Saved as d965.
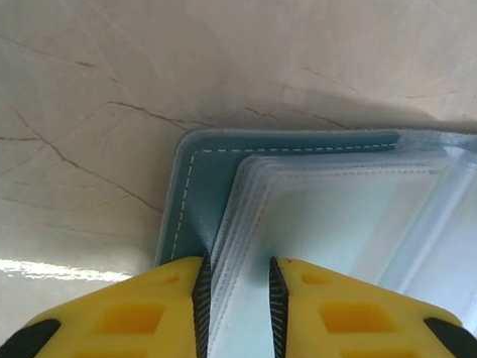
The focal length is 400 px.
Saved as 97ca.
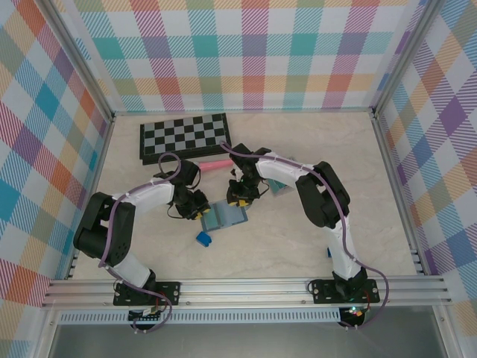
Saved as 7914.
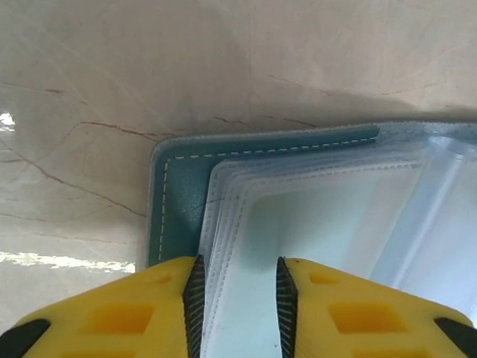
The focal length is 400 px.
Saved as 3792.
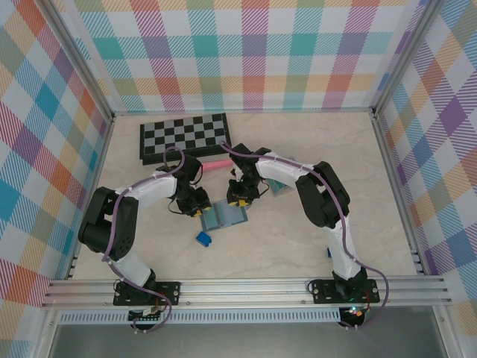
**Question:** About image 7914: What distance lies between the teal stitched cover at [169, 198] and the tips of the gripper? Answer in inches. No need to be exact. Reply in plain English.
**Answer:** From the end effector fingertips to the teal stitched cover at [169, 198] it is 1 in.

